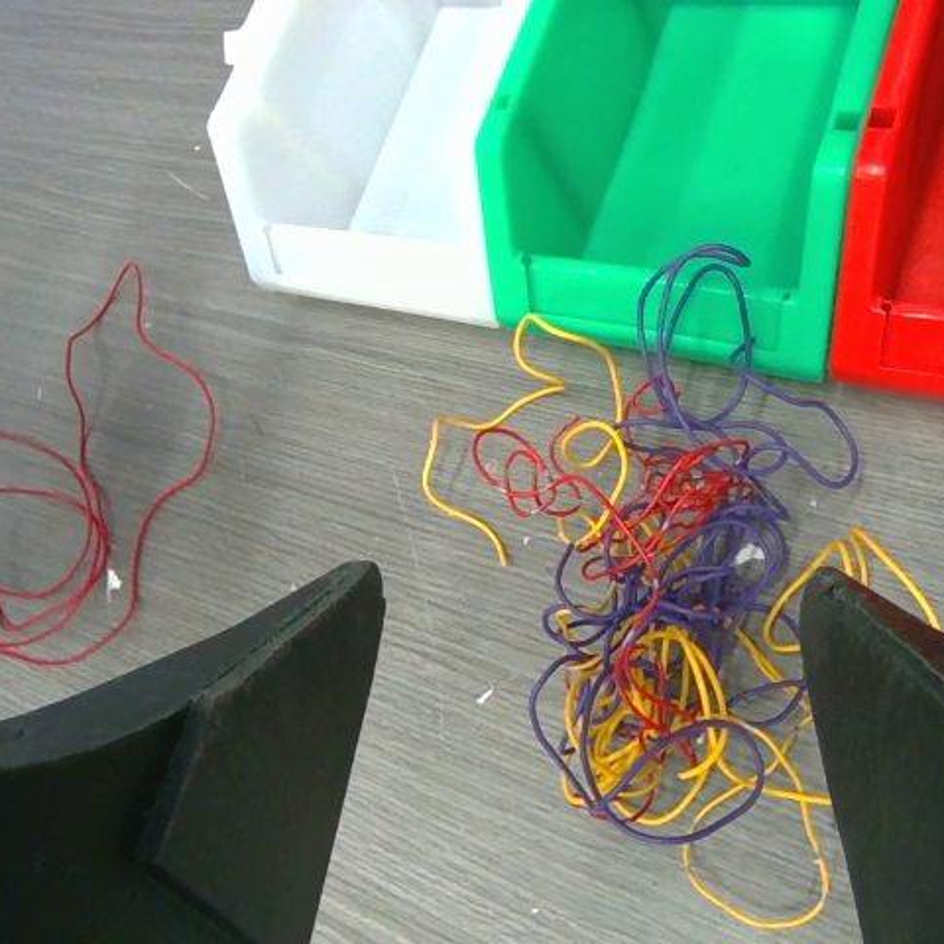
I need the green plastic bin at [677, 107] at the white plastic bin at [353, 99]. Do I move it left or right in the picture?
Left.
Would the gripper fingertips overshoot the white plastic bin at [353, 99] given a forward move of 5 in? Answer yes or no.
No.
